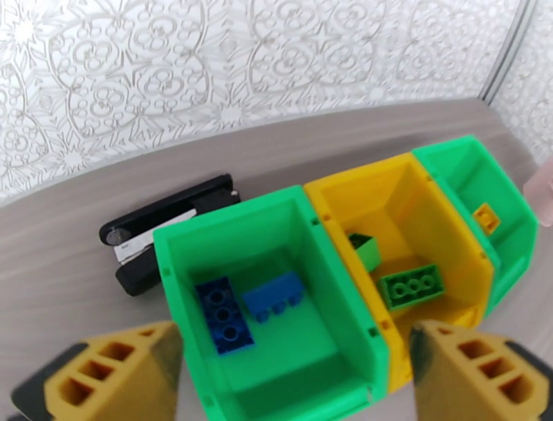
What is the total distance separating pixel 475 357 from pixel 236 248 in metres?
0.205

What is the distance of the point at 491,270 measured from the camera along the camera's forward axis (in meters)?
0.194

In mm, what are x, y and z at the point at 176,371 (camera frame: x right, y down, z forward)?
(-41, 61, 83)

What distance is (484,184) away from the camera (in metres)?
0.292

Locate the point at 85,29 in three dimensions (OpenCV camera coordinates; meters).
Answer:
(-0.217, -0.182, 0.196)

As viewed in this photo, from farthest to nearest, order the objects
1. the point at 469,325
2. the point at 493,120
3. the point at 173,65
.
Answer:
the point at 493,120 → the point at 173,65 → the point at 469,325

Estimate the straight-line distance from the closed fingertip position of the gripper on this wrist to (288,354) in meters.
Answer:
0.154

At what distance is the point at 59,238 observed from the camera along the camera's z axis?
25.3 centimetres

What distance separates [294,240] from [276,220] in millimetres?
28

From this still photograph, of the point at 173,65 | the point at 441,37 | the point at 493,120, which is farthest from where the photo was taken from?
the point at 493,120

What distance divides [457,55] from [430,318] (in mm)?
472

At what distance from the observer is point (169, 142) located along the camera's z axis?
376 mm

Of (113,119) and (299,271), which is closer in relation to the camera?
(299,271)

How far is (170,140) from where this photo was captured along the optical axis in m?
0.373

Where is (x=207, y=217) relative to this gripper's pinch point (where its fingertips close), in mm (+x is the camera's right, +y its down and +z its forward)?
(-62, -37, 113)

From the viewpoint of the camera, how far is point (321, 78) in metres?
0.387

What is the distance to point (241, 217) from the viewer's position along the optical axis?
0.212 metres

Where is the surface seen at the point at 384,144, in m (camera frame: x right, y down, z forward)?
(0.132, -0.079, 0.382)

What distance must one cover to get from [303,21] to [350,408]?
39.9cm

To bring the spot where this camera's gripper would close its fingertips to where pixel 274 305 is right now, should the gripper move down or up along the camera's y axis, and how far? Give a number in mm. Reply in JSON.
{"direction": "down", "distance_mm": 33}

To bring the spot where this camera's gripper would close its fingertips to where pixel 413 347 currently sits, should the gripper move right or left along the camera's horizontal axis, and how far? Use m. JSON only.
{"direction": "right", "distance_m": 0.043}

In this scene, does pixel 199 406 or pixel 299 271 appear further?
pixel 299 271

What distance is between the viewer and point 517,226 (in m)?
0.256

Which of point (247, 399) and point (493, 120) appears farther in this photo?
point (493, 120)

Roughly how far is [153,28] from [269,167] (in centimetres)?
21.5

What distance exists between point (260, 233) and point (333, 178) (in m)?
0.075

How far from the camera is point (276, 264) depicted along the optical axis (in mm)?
269
